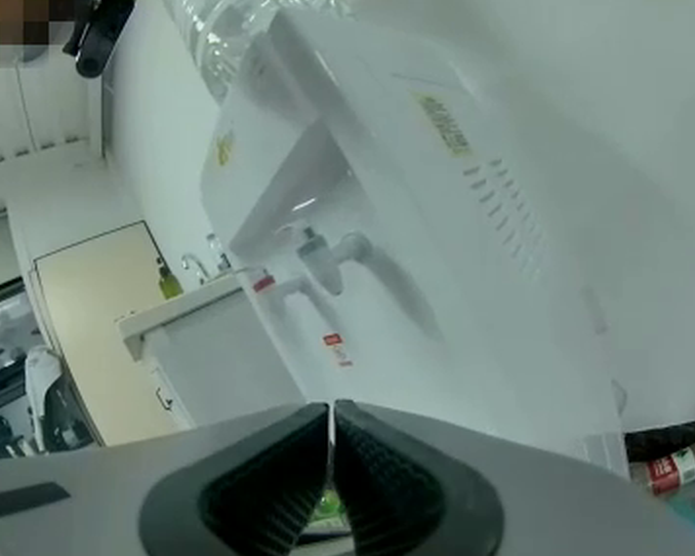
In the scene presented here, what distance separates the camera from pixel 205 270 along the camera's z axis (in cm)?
130.7

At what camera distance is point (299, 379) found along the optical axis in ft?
1.285

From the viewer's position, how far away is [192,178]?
119.7cm

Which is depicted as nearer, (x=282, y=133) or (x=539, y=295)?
(x=282, y=133)

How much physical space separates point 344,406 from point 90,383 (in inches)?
84.83

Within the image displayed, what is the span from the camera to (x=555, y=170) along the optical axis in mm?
373

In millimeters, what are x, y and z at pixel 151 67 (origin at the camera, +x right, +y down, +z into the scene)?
(-1005, -1076, 1119)

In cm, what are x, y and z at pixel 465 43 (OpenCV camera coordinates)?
(19.1, -36.5, 36.9)

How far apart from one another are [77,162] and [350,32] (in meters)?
3.173

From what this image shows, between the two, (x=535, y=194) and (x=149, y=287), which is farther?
(x=149, y=287)

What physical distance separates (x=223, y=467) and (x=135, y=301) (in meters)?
2.276

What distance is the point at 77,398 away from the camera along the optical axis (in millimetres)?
1482

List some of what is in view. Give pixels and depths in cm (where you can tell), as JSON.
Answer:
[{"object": "inverted clear water bottle", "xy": [241, 0]}, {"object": "dispenser", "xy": [426, 205], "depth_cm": 18.3}]

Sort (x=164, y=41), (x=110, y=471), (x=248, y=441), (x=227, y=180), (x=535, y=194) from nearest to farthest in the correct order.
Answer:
(x=110, y=471)
(x=248, y=441)
(x=227, y=180)
(x=535, y=194)
(x=164, y=41)

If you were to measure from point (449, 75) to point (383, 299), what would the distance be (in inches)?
12.41

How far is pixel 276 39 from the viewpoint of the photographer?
18.2 centimetres

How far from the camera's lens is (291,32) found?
17.2 cm

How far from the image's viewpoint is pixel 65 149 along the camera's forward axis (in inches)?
76.40
